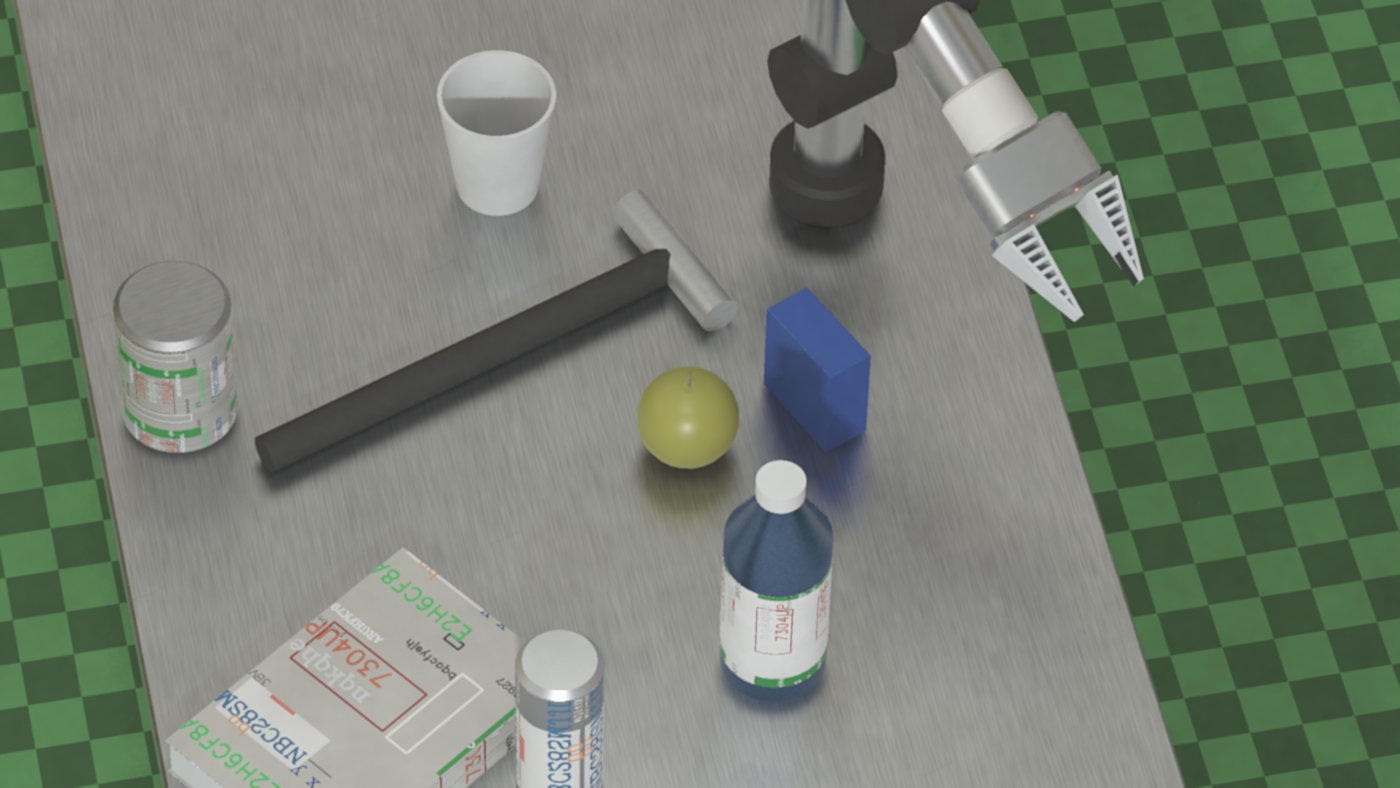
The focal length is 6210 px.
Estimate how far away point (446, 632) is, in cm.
382.6
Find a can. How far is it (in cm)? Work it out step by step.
Position in the image: (176, 356)
Endpoints: (169, 261), (182, 452)
Size in pixels = √((182 - 169)² + (452 - 261)²) = 191 px
Physical size ≈ 12.6 cm
Depth = focal length · physical size / size in pixels = 6210 · 12.6 / 191 = 409.7 cm
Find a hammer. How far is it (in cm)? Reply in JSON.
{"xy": [518, 334], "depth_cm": 398.7}
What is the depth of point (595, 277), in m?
4.018
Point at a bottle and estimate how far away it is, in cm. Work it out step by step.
Position in the image: (776, 588)
Endpoints: (722, 579), (830, 583)
Size in pixels = √((830 - 722)² + (583 - 579)²) = 108 px
Physical size ≈ 6.5 cm
Depth = focal length · physical size / size in pixels = 6210 · 6.5 / 108 = 373.8 cm
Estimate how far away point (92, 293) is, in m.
4.032
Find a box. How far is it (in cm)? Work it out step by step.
Position in the image: (816, 369)
Endpoints: (766, 314), (866, 423)
Size in pixels = √((866 - 766)² + (423 - 314)²) = 148 px
Physical size ≈ 9.6 cm
Depth = focal length · physical size / size in pixels = 6210 · 9.6 / 148 = 402.8 cm
